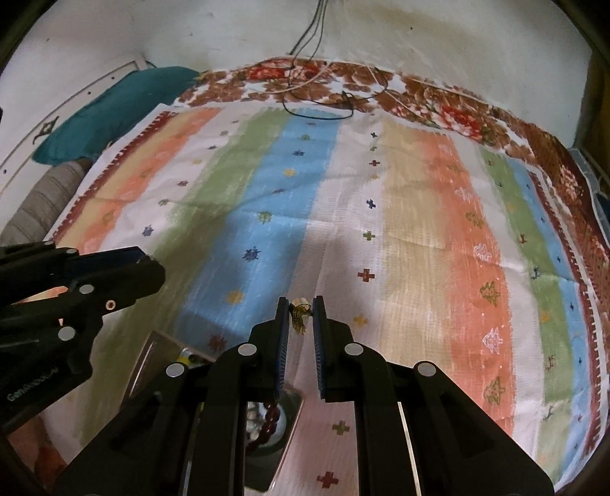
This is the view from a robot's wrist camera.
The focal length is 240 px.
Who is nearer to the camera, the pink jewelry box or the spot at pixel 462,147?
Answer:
I can't find the pink jewelry box in this picture.
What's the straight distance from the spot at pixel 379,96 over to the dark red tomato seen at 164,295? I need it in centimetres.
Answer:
I'd need a view that shows the dark red tomato, and this one doesn't.
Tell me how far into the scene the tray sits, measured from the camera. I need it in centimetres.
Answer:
16.7 cm.
